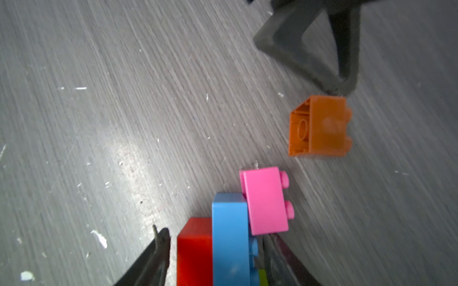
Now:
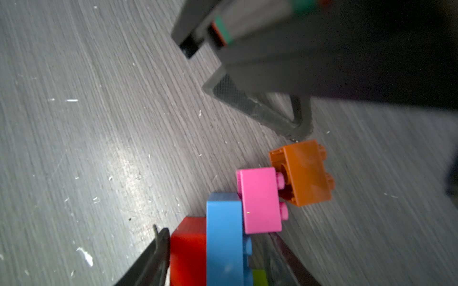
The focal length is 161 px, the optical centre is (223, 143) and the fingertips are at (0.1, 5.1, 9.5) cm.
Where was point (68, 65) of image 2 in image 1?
[75, 54]
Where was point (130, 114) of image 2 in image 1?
[138, 100]
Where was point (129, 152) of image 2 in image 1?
[138, 137]
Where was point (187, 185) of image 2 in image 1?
[197, 168]
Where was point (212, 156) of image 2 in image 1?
[221, 139]
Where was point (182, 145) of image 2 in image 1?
[190, 128]
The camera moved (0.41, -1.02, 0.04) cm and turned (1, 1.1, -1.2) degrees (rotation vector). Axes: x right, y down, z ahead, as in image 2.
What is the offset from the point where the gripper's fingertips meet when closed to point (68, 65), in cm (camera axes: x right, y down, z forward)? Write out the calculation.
In image 1: (75, 54)
Lens distortion: small
Corrected for the turn = (75, 54) rotated by (-1, -1.1, 1.2) degrees = (73, 53)
Parallax in y = 53 − 65 = -12 px
Pixels from centre = 53 − 143 = -90 px
Depth = (focal length × move down − pixels from centre × move ahead) ÷ parallax = (161 × (-1.02) − (-90) × 0.04) ÷ (-12) = (-164.22 − (-3.6)) ÷ (-12) = -160.62 ÷ (-12) = 13.4 cm
Right of the camera ≈ -13.0 cm
Down from the camera ≈ -6.1 cm
From the fingertips = (right, down, depth) − fingertips = (-13.0, -6.1, 13.4) − (0.1, 5.1, 9.5) = (-13.1, -11.2, 3.9) cm
Would the fingertips close on that exact spot? no
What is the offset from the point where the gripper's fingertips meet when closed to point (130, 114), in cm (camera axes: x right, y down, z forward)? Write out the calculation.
In image 1: (138, 100)
Lens distortion: small
Corrected for the turn = (138, 100) rotated by (-1, -1.1, 1.2) degrees = (135, 101)
Parallax in y = 101 − 114 = -13 px
Pixels from centre = 101 − 143 = -42 px
Depth = (focal length × move down − pixels from centre × move ahead) ÷ parallax = (161 × (-1.02) − (-42) × 0.04) ÷ (-13) = (-164.22 − (-1.68)) ÷ (-13) = -162.54 ÷ (-13) = 12.5 cm
Right of the camera ≈ -7.2 cm
Down from the camera ≈ -2.1 cm
From the fingertips = (right, down, depth) − fingertips = (-7.2, -2.1, 12.5) − (0.1, 5.1, 9.5) = (-7.3, -7.2, 3.0) cm
Would the fingertips close on that exact spot? no
